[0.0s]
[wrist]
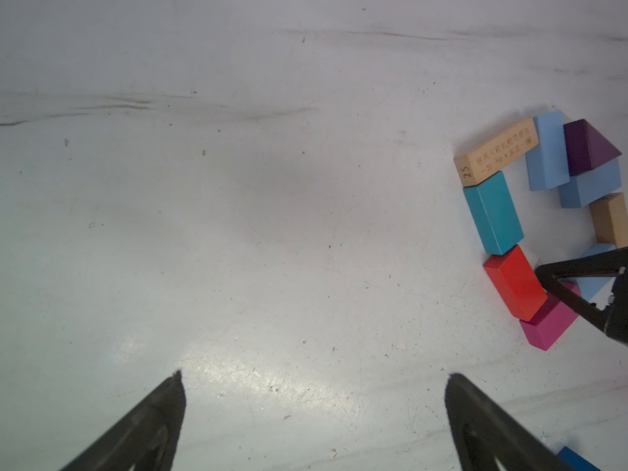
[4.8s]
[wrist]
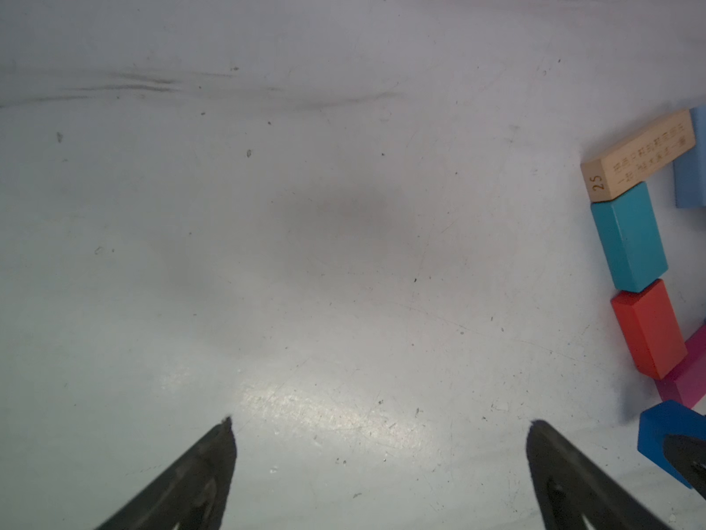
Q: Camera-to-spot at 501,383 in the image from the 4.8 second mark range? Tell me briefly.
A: I'd estimate 182 millimeters.
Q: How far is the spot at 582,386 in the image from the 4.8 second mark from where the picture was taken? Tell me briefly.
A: Maybe 197 millimeters.
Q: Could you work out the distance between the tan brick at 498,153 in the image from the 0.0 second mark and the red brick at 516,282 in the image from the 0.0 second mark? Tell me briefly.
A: The distance is about 102 millimeters.
